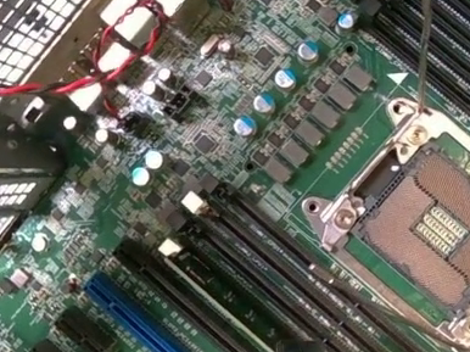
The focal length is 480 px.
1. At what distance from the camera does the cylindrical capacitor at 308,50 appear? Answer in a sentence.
The scene depth at the cylindrical capacitor at 308,50 is 20.0 centimeters.
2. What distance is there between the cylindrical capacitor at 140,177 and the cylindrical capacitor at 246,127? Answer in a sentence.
The distance from the cylindrical capacitor at 140,177 to the cylindrical capacitor at 246,127 is 5.1 centimeters.
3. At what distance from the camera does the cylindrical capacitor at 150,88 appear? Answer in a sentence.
In camera coordinates, the cylindrical capacitor at 150,88 has a depth of 20.2 centimeters.
